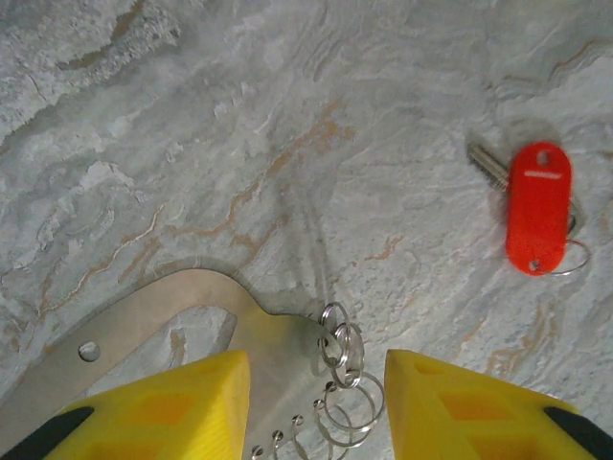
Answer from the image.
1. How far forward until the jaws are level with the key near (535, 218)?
56 mm.
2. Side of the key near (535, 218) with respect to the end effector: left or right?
Right.
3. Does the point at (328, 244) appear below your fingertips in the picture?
No.
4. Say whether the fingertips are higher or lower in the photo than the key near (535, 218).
Lower.
